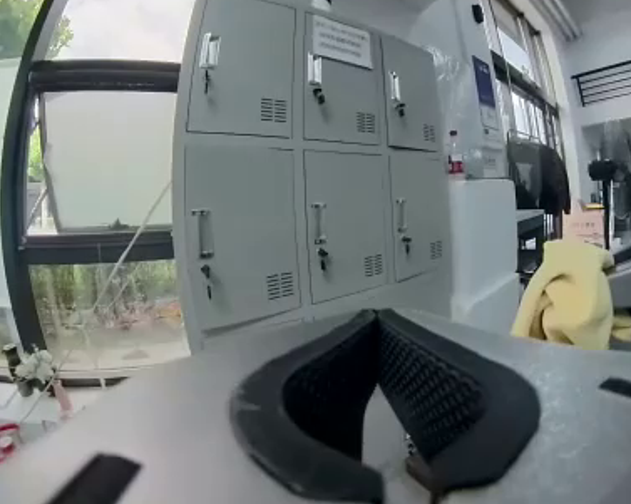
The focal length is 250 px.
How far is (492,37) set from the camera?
78.29 inches

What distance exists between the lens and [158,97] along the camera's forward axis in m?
1.123

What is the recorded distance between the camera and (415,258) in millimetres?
857

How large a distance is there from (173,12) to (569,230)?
548.6 cm

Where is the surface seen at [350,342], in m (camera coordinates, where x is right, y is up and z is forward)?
(0.012, -0.034, 0.096)

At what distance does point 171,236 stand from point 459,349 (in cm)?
132.2

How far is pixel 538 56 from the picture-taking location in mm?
2827

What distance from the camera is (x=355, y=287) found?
77.3 centimetres

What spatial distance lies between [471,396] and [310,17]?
2.987ft

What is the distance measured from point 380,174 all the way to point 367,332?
0.726 metres

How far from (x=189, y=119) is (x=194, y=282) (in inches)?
14.70

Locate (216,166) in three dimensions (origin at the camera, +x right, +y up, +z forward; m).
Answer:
(-0.237, 0.189, 0.568)

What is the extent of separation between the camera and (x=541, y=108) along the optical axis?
275.6 centimetres

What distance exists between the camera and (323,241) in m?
0.711

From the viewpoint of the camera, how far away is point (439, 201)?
0.871 meters

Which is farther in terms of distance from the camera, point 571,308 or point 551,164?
point 551,164

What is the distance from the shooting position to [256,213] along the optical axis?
2.051 feet

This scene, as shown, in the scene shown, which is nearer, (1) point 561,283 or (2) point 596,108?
(1) point 561,283

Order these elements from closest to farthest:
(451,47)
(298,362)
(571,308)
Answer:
1. (298,362)
2. (571,308)
3. (451,47)

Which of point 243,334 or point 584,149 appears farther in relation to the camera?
point 584,149

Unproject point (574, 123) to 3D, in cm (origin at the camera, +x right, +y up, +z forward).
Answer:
(531.1, 237.8, 303.3)

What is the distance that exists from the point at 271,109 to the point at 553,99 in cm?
599.5

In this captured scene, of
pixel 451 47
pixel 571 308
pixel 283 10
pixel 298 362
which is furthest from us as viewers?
pixel 451 47
